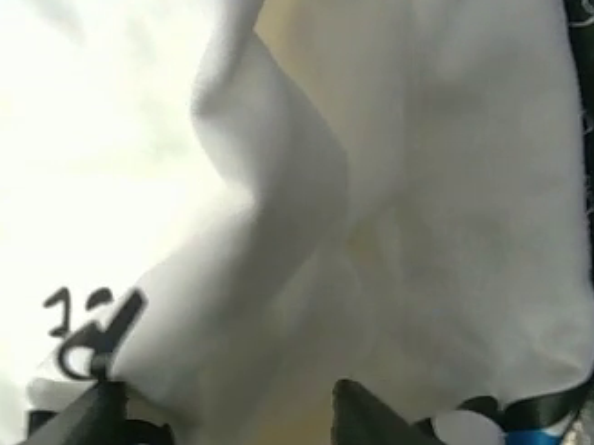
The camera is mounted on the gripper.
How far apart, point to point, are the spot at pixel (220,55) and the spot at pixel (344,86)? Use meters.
0.046 m.
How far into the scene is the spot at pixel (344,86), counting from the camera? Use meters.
0.164 m.
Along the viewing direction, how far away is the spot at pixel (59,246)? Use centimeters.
15.5 cm.
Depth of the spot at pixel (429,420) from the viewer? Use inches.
6.3 in.
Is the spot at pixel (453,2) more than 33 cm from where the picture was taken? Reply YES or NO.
NO.
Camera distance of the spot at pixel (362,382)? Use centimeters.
17.4 cm.
